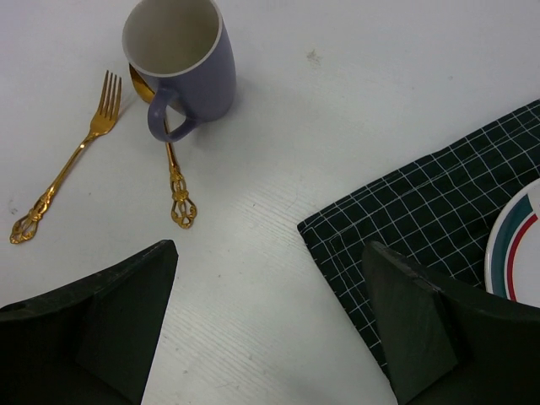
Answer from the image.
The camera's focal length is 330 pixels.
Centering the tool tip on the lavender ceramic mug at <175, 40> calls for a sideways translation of 8.1 cm left.
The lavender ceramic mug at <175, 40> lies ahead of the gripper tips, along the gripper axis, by 21.0 cm.
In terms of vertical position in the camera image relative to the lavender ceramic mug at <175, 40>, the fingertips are further down.
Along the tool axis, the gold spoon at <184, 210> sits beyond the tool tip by 12.5 cm.
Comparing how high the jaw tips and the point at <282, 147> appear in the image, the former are lower.
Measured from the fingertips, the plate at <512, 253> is 24.9 cm away.
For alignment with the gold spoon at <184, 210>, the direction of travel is left.
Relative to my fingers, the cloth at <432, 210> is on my right.
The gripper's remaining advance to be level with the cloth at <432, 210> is 10.8 cm.
